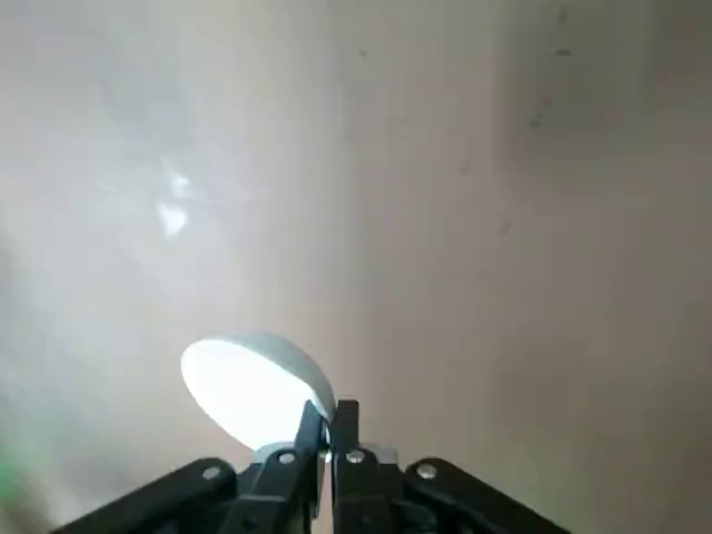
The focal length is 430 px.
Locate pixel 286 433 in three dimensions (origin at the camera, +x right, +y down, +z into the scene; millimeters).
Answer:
(-28, 64, 167)

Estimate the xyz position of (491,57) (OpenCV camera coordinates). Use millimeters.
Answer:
(82, -130, 263)

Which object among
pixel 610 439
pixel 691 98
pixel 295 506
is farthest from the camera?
pixel 610 439

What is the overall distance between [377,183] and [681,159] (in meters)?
0.199

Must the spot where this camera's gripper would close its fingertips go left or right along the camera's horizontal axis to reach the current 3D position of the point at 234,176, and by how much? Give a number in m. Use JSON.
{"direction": "left", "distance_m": 0.085}

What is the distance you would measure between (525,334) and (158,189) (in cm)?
32.2

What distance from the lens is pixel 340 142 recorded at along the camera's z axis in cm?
30.2

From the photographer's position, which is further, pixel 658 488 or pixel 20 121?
pixel 658 488

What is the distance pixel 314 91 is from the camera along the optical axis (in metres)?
0.287

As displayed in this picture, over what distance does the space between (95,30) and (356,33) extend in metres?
0.176

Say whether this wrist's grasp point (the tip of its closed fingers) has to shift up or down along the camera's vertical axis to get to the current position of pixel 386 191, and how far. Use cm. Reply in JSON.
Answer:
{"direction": "up", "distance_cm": 11.1}

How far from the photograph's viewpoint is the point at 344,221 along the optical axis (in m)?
0.332

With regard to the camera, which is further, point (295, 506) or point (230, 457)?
point (230, 457)

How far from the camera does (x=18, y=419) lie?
0.521 meters

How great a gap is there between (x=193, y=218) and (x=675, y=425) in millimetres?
463

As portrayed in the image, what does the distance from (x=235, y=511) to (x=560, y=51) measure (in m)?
0.288

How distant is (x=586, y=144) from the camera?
28.1 cm

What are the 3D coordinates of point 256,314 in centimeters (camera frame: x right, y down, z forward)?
(-9.1, 4.1, 38.9)

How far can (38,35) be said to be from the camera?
29.2 centimetres

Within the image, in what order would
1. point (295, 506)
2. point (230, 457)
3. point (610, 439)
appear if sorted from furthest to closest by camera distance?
point (230, 457), point (610, 439), point (295, 506)

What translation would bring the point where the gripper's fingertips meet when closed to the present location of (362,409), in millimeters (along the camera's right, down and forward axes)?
(13, 87, 276)

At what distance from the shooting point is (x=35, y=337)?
44.5 centimetres

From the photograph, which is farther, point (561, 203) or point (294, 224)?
point (294, 224)

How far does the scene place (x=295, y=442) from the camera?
118 millimetres

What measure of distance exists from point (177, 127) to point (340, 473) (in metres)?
0.289

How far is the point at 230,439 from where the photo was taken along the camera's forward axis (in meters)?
0.486

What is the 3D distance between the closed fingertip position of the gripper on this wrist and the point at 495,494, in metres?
0.073
